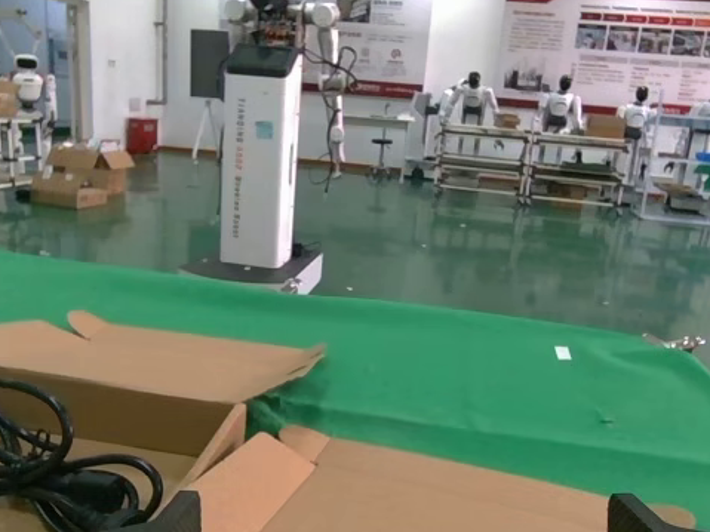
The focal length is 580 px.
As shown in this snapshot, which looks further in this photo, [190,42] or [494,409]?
[190,42]

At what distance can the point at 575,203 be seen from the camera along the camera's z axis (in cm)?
605.6

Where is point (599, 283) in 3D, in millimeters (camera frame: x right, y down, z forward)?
(1565, 114, 3692)

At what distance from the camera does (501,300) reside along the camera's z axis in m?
3.309

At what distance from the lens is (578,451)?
0.498 m

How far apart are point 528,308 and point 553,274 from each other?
2.365 feet

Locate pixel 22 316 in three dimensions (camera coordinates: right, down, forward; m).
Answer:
(-0.398, 0.061, 0.696)

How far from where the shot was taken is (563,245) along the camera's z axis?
450.1 centimetres

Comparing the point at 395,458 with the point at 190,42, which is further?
the point at 190,42

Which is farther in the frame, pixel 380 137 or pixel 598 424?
pixel 380 137

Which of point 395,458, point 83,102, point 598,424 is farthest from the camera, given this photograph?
point 83,102

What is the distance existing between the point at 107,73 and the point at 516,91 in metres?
4.572

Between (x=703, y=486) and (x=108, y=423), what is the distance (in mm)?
479

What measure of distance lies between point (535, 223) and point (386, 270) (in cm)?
209.5

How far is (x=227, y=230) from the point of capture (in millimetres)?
2585

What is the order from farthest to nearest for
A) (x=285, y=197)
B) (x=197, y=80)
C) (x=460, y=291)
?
(x=197, y=80)
(x=460, y=291)
(x=285, y=197)

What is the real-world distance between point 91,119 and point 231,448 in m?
6.753

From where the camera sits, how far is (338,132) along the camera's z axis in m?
2.798

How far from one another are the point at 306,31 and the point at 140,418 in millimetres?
2509

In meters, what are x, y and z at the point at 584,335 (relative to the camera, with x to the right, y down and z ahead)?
(0.299, 0.091, 0.752)

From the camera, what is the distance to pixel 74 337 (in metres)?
0.631

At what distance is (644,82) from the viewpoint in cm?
627.0

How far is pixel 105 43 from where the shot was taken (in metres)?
6.357
